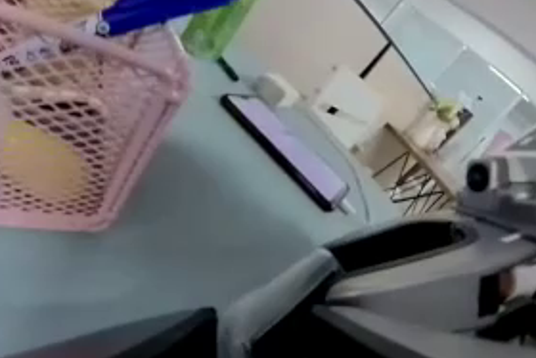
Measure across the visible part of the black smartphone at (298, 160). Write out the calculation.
Actual span ≈ 15.2 cm
Opposite edges: (232, 94), (339, 201)
Span in pixels = sqrt((339 - 232)^2 + (201 - 94)^2) = 151 px
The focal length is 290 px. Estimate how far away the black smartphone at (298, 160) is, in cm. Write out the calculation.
Depth = focal length * actual span / span in pixels = 290 * 15.2 / 151 = 29.2 cm
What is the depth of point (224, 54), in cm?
41.3
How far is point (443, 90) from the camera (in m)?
4.162
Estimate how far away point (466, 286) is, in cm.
9.3
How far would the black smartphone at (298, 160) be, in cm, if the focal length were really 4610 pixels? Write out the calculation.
Depth = focal length * actual span / span in pixels = 4610 * 15.2 / 151 = 464.1 cm
